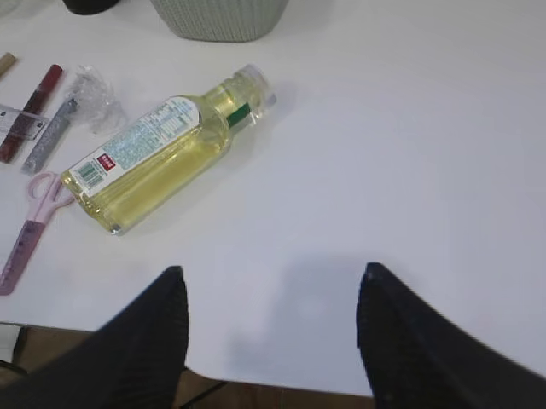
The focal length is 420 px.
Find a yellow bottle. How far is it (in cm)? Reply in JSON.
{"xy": [166, 152], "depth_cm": 35.8}
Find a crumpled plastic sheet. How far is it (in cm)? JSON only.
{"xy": [96, 95], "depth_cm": 44.8}
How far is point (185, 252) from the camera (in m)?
0.375
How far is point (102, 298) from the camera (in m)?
0.363
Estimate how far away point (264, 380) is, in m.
0.321
